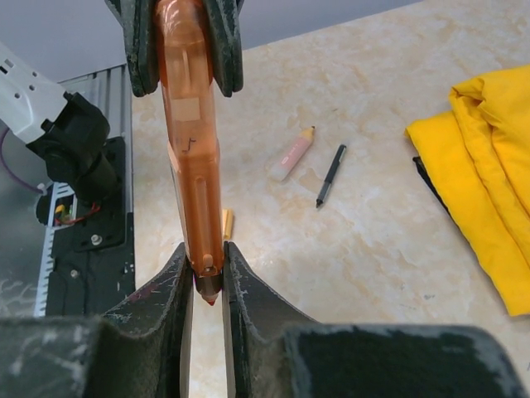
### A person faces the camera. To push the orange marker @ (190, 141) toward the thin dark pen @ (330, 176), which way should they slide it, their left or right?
Left.

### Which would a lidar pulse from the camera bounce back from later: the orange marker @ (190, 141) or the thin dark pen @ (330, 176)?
The thin dark pen.

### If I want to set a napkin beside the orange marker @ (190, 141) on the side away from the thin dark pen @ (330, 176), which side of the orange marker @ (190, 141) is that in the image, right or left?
Left.

